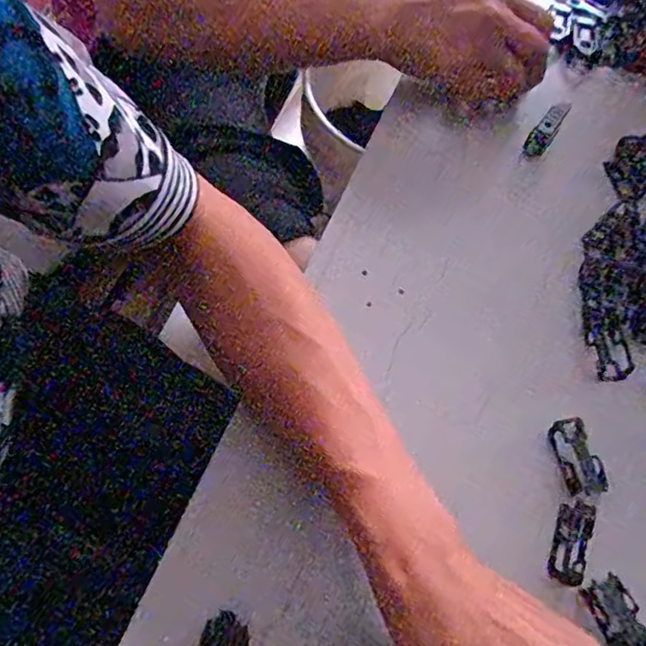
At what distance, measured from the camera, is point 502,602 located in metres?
0.235

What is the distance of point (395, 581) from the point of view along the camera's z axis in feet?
0.767

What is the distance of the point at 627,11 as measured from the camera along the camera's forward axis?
1.632 feet

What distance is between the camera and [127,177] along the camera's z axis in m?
0.254

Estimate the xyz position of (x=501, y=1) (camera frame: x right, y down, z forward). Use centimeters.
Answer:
(12.6, -22.7, 39.4)

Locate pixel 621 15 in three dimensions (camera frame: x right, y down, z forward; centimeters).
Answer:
(26.6, -27.4, 49.8)

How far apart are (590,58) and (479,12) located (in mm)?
146

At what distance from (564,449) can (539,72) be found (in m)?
0.267

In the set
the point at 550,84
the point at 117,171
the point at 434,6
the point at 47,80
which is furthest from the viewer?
the point at 550,84

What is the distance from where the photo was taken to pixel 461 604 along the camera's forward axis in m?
0.230

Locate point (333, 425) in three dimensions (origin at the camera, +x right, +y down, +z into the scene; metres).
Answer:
(0.005, 0.047, 0.264)

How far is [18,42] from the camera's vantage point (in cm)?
21.1

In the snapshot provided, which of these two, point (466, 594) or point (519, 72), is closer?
point (466, 594)

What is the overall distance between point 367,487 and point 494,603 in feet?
0.220

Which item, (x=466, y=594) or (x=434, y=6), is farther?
(x=434, y=6)

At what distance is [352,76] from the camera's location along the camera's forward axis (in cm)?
90.8

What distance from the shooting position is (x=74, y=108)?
23.0cm

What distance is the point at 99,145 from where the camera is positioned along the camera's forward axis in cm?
24.0

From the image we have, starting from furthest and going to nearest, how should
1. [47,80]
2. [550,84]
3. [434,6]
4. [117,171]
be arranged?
[550,84], [434,6], [117,171], [47,80]

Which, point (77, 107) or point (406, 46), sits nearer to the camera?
point (77, 107)

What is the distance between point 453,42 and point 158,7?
0.872ft

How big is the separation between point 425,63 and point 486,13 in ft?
0.186

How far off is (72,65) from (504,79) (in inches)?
12.27
